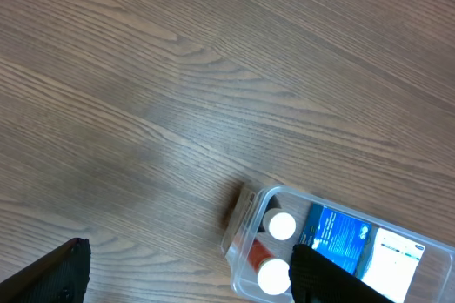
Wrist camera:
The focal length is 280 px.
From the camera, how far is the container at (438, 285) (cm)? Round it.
Looks like 47 cm.
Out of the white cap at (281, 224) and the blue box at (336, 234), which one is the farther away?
Looks like the blue box.
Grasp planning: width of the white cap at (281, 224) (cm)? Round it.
3 cm wide.
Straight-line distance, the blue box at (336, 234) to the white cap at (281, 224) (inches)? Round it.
Around 6 in, point to point.
